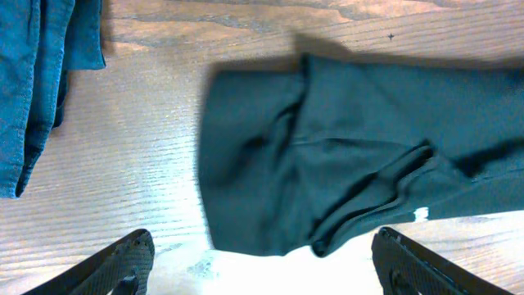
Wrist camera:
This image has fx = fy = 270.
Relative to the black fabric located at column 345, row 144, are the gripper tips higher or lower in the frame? Lower
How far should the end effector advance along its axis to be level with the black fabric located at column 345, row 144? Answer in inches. 6.5 in
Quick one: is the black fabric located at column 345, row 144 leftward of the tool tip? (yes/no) No
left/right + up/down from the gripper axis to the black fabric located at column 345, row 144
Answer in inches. Right by 3.1 in; down by 1.5 in
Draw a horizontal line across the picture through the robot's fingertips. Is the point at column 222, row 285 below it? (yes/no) Yes
